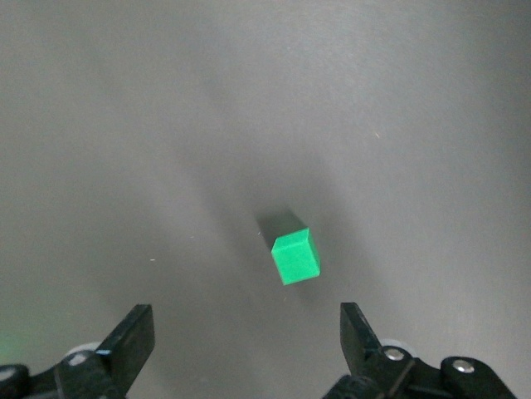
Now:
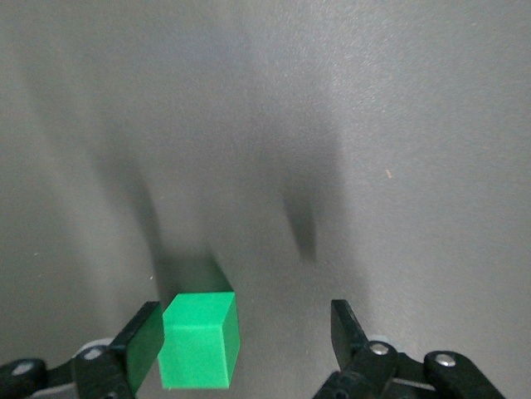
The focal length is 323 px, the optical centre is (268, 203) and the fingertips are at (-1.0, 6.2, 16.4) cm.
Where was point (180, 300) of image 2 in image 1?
[279, 239]
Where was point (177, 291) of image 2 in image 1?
[275, 236]
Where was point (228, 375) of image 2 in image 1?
[317, 267]
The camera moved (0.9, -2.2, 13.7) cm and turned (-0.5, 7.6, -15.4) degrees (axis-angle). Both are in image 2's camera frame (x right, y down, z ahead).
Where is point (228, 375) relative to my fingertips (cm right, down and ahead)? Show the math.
Same point in image 1: (317, 267)
Lens distortion: small
Corrected for the turn = (317, 267) rotated by (0.5, -7.6, 15.4) degrees = (256, 269)
Disparity in y = 269 - 375 = -106 px
Pixels from centre = 269 - 203 = 66 px
Depth = (focal length * move down - pixels from centre * move ahead) / disparity = (323 * (-2.2) - 66 * 13.7) / (-106) = (-710.6 - 904.2) / (-106) = -1614.8 / (-106) = 15.2 cm
Right of the camera = (x - centre x) * depth / focal length = (228 - 268) * 15.2 / 323 = -1.9 cm
Down from the camera = (y - centre y) * depth / focal length = (375 - 203) * 15.2 / 323 = 8.1 cm
From the fingertips = (right, down, depth) - fingertips = (-1.9, 8.1, 15.2) - (-1.0, 6.2, 16.4) = (-0.9, 1.9, -1.2) cm
If I closed now, would that point be between the fingertips? no
